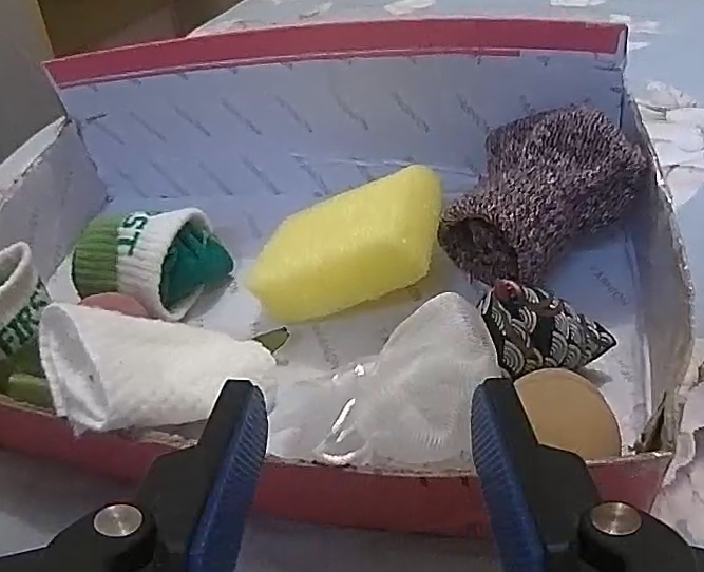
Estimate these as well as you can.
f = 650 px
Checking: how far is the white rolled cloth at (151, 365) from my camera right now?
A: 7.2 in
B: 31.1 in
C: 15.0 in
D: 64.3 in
A
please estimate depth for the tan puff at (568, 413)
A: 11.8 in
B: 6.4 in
B
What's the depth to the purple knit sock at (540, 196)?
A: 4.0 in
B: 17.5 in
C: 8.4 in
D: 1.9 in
C
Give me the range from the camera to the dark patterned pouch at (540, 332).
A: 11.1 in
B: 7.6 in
B
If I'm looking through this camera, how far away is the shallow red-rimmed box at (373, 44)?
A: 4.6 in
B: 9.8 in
B
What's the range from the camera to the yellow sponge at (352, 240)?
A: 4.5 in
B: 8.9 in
B
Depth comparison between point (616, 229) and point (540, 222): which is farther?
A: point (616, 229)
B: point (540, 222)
A
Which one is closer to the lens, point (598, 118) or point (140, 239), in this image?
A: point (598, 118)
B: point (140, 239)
A
